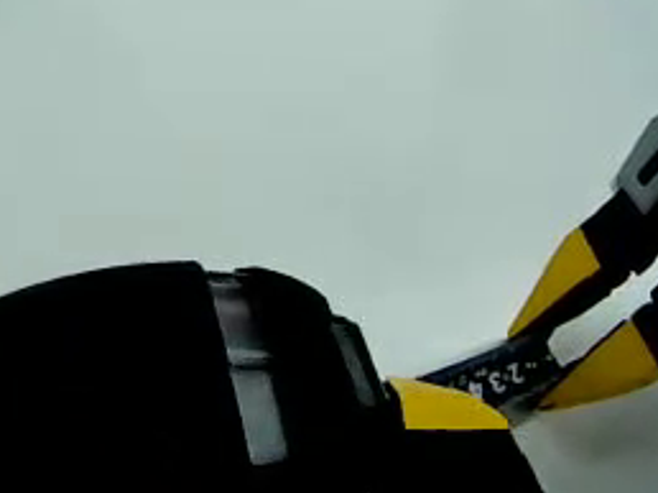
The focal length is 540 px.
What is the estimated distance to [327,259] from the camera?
0.692 feet

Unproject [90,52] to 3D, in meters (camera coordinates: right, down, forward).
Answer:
(-0.119, -0.098, 0.241)

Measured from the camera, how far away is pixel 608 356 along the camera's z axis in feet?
0.553

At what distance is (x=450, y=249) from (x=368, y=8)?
235mm

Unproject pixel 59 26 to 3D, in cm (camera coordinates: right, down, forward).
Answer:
(-14.3, -11.8, 24.7)

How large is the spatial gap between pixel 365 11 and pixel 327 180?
0.681 ft

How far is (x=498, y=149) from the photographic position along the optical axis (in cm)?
31.3

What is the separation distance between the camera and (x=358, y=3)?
1.287 feet

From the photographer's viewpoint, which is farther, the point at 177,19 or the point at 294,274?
the point at 177,19

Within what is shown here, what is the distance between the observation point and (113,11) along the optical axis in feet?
0.896

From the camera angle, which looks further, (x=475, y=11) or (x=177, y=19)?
(x=475, y=11)

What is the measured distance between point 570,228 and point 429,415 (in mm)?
224

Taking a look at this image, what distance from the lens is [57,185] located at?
7.19 inches

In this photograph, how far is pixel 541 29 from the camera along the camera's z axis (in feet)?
1.717

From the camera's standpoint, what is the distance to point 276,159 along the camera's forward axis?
238 mm

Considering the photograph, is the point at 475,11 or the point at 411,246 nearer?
the point at 411,246

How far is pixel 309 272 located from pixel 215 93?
11.0cm

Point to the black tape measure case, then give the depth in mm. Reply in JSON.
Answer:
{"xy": [128, 374], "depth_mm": 70}
